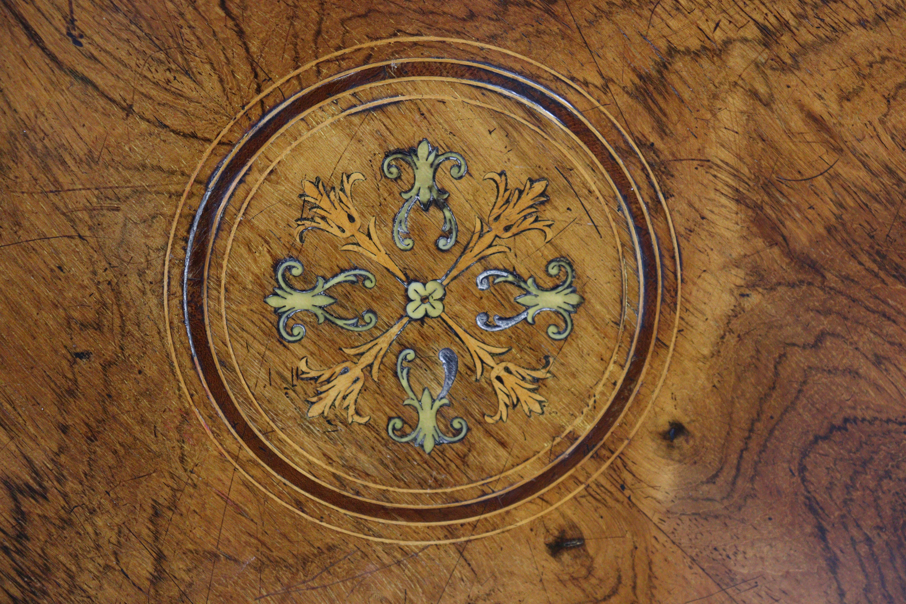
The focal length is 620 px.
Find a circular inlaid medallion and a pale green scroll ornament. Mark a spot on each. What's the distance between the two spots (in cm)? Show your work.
Circular inlaid medallion: at (423, 292), depth ≈ 19.4 cm
Pale green scroll ornament: at (314, 301), depth ≈ 19.4 cm
Difference across the image ≈ 3.4 cm
Depth difference = 19.4 - 19.4 = 0.0 cm
Straight-line distance = √(difference across the image² + depth difference²) = √(3.4² + 0.0²) = 3.4 cm
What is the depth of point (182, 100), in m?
0.19
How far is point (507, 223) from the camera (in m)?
0.19
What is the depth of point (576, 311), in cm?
19.5
